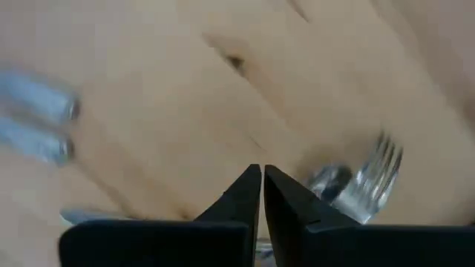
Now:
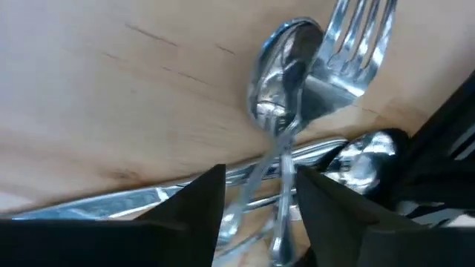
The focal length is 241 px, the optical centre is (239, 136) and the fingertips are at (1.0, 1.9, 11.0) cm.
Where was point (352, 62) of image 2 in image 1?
[366, 198]
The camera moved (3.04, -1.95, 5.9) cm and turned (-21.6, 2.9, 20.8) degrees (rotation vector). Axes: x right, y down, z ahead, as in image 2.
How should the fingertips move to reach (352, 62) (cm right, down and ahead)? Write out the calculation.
Same point in image 1: (366, 198)
Lens distortion: small
Without the rotation = (366, 198) rotated by (21.6, -2.9, -20.8) degrees = (349, 61)
Shift in x = 349 - 352 = -3 px, too small to triangulate
Depth by eye ≈ 10.5 cm
Right of the camera = (x - centre x) × depth / focal length = (352 - 239) × 10.5 / 241 = 4.9 cm
Down from the camera = (y - centre y) × depth / focal length = (62 - 136) × 10.5 / 241 = -3.2 cm
From the fingertips = (right, down, depth) - fingertips = (4.9, -3.2, 10.5) - (1.0, 1.9, 11.0) = (3.9, -5.1, -0.5) cm
Between the fingers? no
